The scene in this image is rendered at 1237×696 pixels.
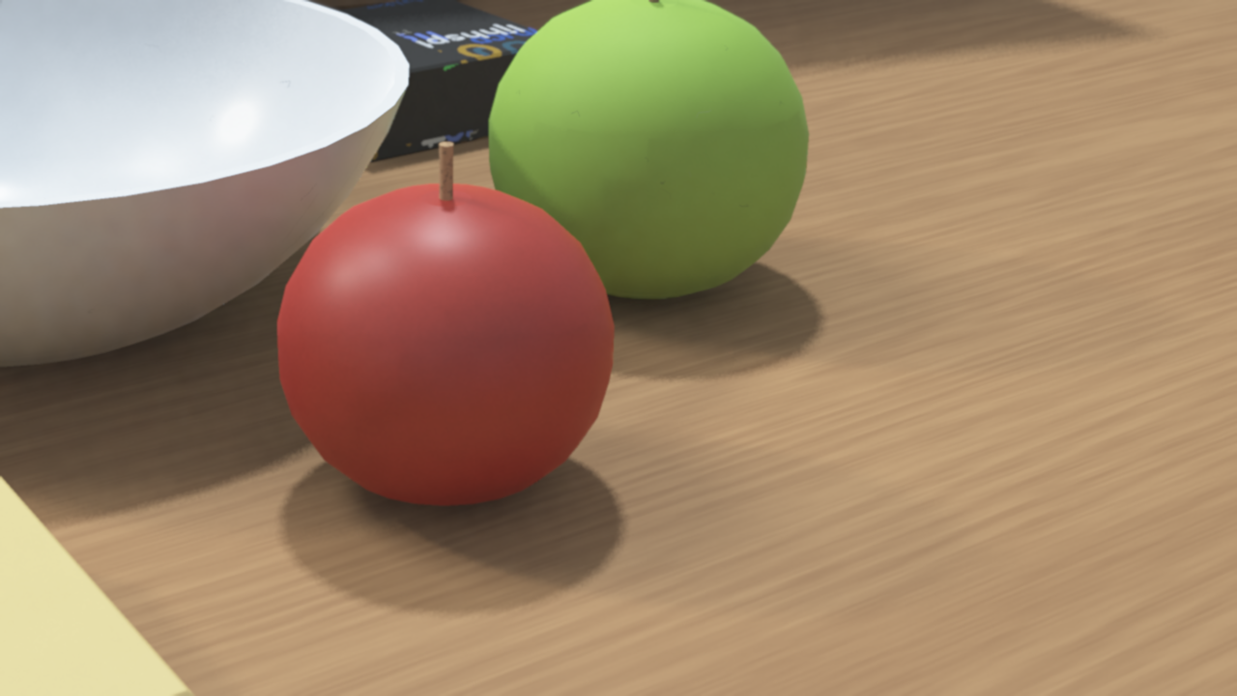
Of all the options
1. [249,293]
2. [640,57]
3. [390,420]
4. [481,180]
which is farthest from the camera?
[481,180]

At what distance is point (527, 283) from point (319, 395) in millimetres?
41

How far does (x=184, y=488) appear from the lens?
0.383 m

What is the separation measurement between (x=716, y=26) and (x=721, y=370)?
0.076 m

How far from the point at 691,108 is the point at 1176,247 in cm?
15.3

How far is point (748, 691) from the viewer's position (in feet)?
1.071

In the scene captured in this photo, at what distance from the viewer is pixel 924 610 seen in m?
0.351

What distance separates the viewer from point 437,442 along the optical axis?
1.153ft

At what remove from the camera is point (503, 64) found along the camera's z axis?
1.884 ft

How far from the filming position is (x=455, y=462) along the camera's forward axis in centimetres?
35.5

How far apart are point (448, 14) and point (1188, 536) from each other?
30.8cm

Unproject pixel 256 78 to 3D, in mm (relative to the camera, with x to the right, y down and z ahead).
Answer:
(-90, -67, 508)

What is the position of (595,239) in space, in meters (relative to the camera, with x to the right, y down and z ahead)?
(-0.005, -0.024, 0.444)

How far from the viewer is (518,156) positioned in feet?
1.470

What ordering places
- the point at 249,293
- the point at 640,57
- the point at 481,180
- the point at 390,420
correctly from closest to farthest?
1. the point at 390,420
2. the point at 640,57
3. the point at 249,293
4. the point at 481,180

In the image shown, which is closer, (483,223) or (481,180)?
(483,223)

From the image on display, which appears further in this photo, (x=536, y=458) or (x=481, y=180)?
(x=481, y=180)

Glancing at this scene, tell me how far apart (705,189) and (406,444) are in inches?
4.49

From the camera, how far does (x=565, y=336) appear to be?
1.168 ft

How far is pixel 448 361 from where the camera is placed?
347 mm

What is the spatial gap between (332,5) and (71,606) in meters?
0.439

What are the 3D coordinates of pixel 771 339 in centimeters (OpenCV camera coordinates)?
(3.4, -0.2, 45.6)

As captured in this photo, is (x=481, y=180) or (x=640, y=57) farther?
(x=481, y=180)
